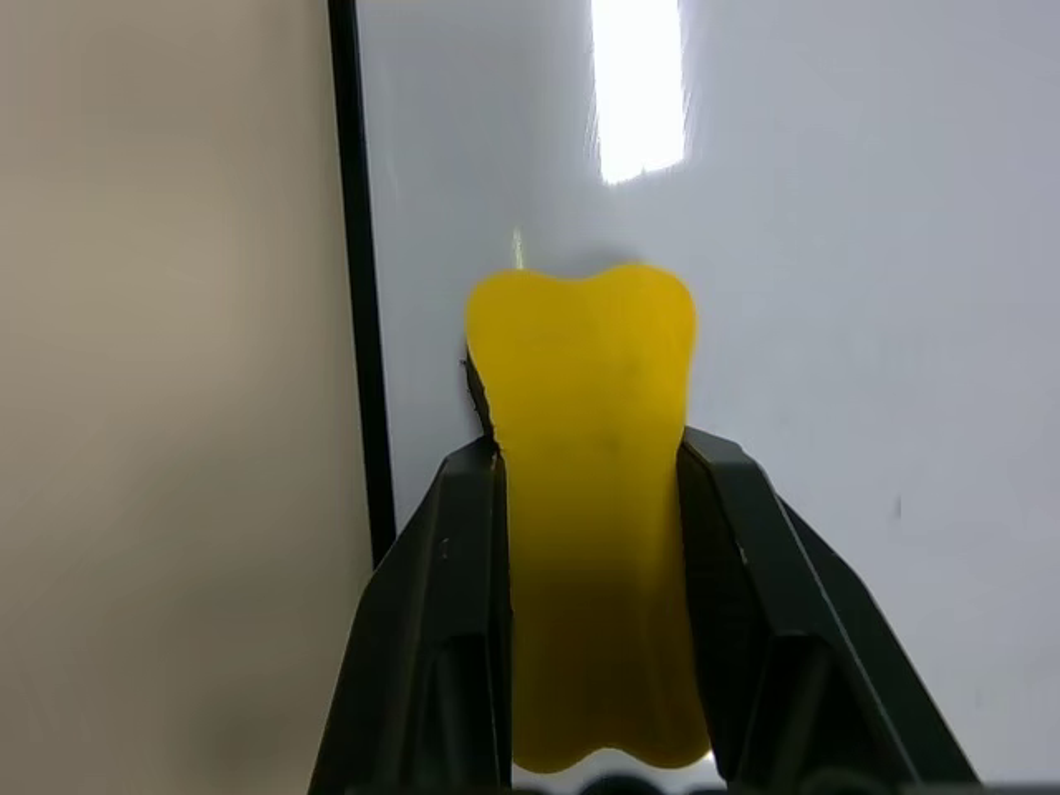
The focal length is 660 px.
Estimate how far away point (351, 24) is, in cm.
9.5
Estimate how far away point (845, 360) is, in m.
0.100
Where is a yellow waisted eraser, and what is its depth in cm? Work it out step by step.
Location: (583, 360)
Endpoints: (579, 280), (597, 747)
Span in pixels = √((597 - 579)² + (747 - 280)²) = 467 px
Actual span ≈ 6.0 cm
Distance = focal length · actual span / span in pixels = 660 · 6.0 / 467 = 8.5 cm
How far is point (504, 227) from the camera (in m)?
0.098
